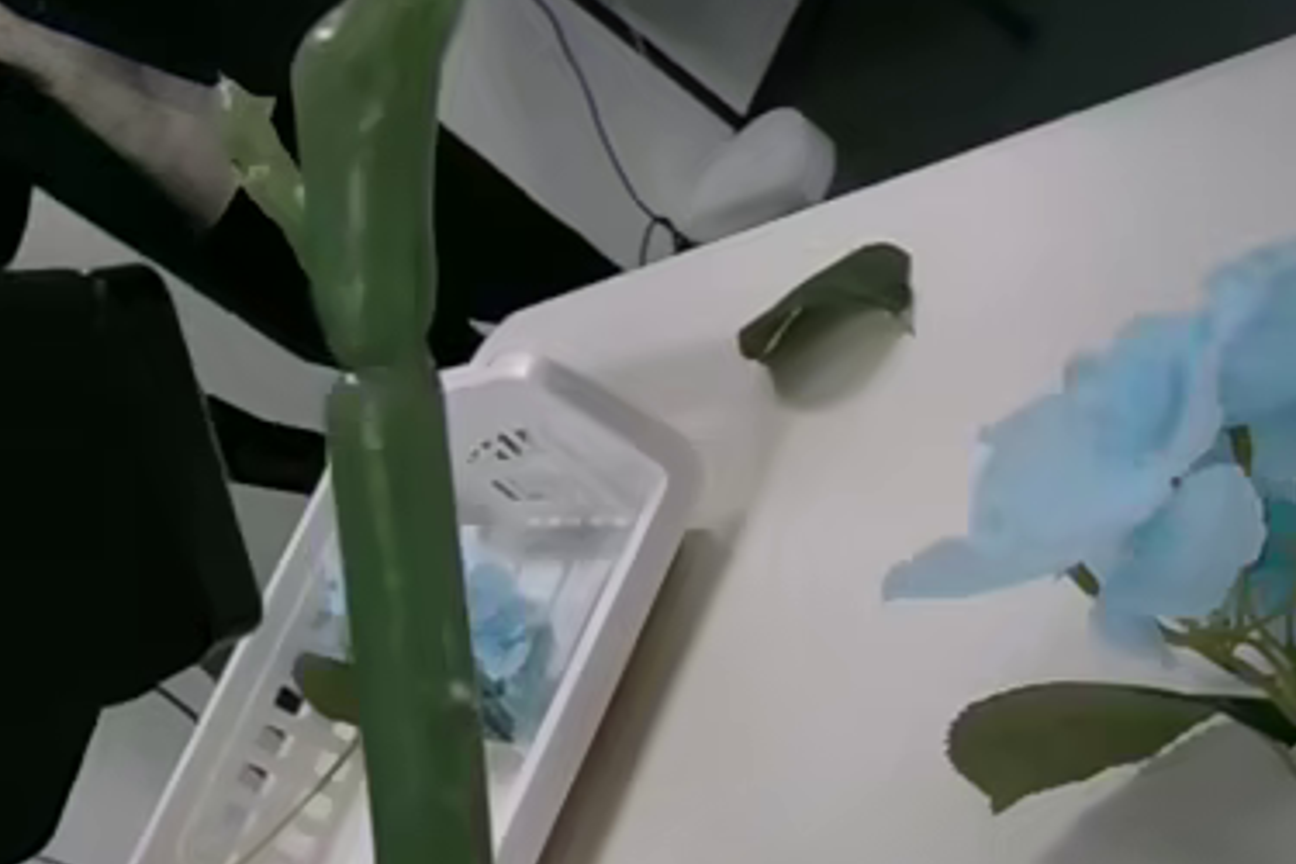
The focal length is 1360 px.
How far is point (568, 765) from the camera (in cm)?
61.4
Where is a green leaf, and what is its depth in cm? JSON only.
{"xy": [1010, 748], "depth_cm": 36.5}
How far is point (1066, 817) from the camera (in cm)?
40.4
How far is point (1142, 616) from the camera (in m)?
0.26
